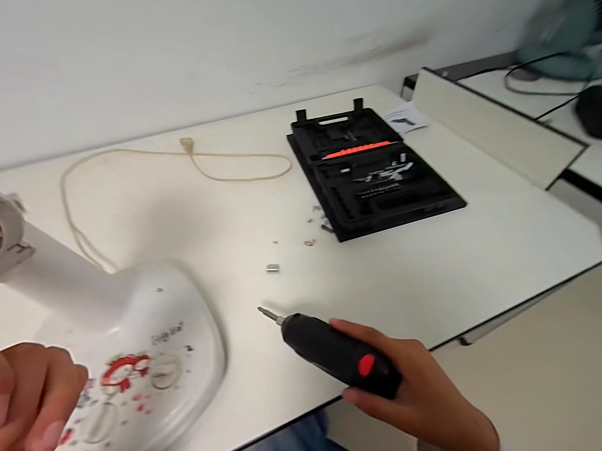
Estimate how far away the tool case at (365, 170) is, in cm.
52.5
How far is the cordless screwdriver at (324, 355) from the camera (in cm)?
26.3
